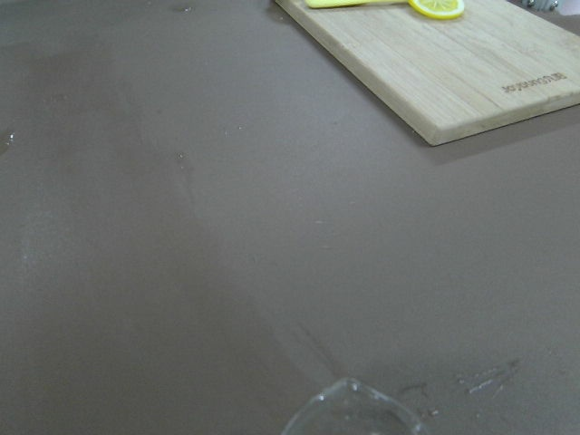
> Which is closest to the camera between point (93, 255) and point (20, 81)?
point (93, 255)
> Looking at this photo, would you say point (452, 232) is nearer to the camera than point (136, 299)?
no
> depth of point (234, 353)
0.205 meters
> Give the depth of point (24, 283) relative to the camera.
0.229 meters
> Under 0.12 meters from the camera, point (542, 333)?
no
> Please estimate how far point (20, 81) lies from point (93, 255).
0.233 meters
